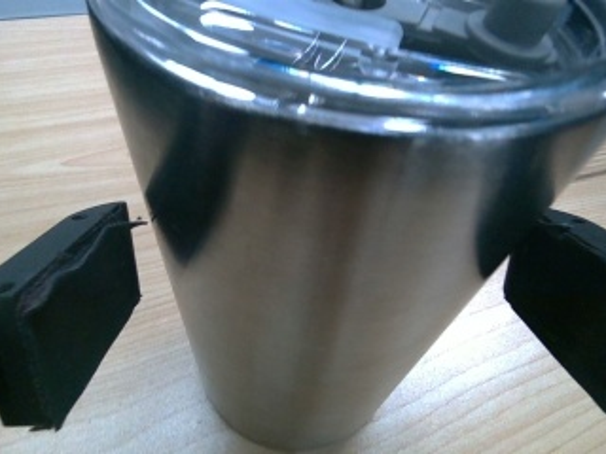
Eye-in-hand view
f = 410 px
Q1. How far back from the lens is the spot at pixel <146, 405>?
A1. 17.2 cm.

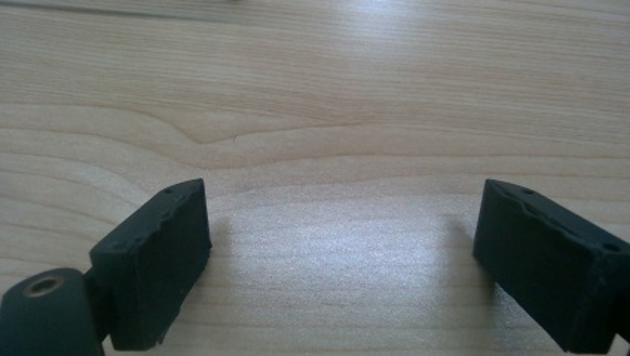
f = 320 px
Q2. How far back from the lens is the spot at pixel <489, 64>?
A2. 14.0 cm.

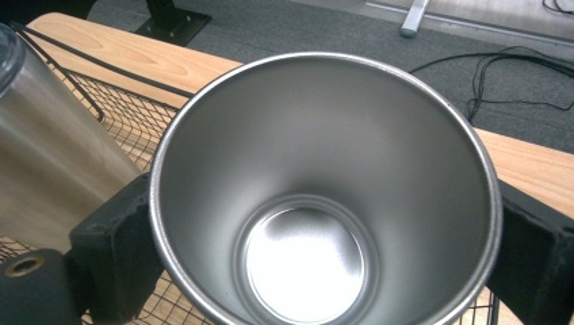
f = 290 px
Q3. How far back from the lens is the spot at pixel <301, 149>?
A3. 10.3 cm.

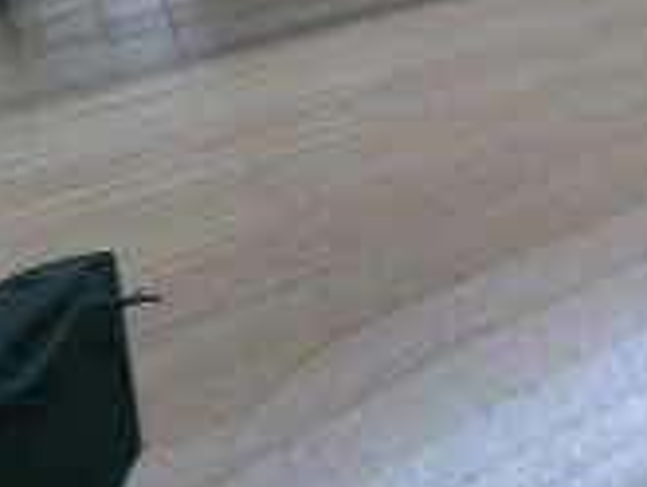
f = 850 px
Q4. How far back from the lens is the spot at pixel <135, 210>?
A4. 15.2 cm.

